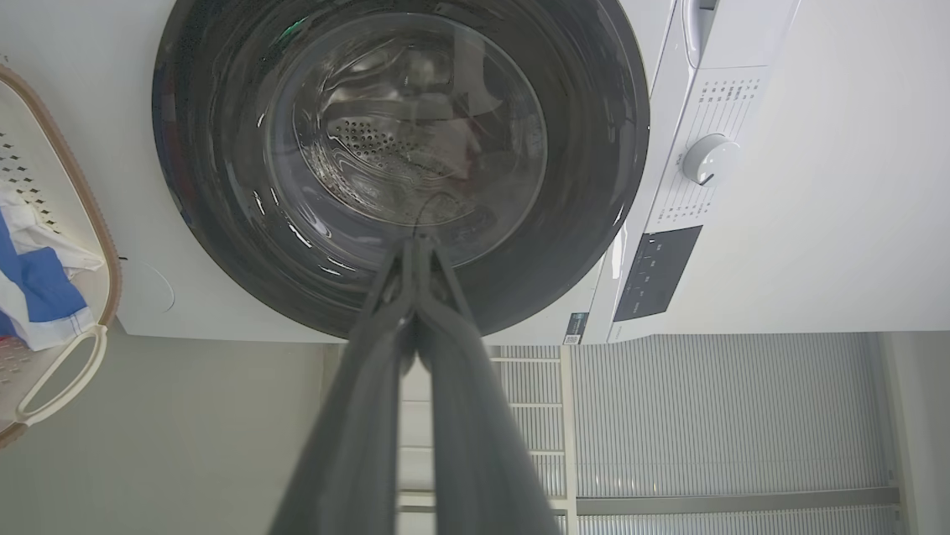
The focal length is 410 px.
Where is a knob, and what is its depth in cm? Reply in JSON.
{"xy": [709, 159], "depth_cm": 44.0}
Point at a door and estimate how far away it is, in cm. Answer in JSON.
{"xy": [218, 207], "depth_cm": 44.1}
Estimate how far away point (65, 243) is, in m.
0.432
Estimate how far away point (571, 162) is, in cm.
42.5
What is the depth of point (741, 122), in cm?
43.4
